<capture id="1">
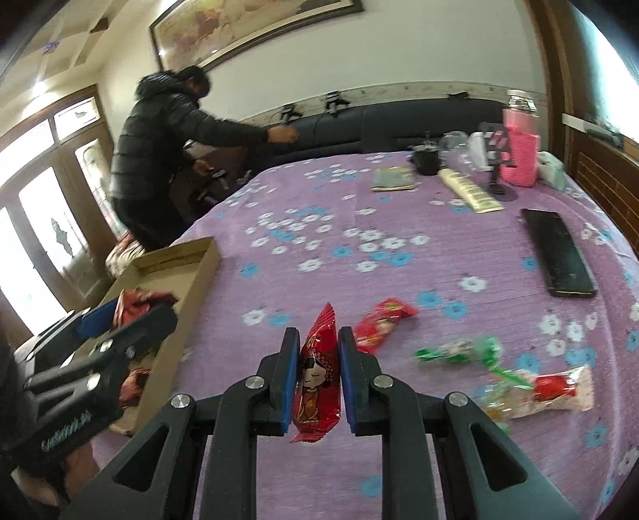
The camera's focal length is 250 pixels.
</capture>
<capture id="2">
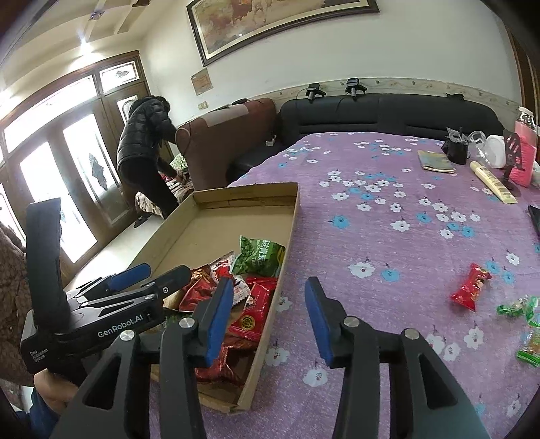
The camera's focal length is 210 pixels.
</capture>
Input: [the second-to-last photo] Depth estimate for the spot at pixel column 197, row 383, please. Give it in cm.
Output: It's roughly 19.8 centimeters from the lens.
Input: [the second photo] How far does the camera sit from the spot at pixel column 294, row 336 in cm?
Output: I'd estimate 16.4 centimeters.
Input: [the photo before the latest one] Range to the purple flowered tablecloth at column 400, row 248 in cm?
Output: I'd say 28.2 centimeters.
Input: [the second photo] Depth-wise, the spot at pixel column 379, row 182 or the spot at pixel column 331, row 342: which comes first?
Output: It's the spot at pixel column 331, row 342.
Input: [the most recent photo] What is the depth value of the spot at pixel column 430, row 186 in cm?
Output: Roughly 27.7 centimeters from the viewpoint.
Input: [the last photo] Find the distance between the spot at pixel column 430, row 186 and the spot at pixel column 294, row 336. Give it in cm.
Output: Around 32.7 centimeters.
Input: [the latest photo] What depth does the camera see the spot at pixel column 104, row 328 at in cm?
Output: 8.2 centimeters, roughly.
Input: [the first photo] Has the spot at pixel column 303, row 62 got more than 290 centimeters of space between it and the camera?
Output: No
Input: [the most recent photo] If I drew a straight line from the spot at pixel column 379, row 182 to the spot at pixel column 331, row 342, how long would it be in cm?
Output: About 32.9 centimeters, straight-line.
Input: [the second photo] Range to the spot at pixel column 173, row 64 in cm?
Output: The spot at pixel column 173, row 64 sits about 191.3 centimeters away.
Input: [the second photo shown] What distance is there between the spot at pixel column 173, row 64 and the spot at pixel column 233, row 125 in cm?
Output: Roughly 185.7 centimeters in a straight line.
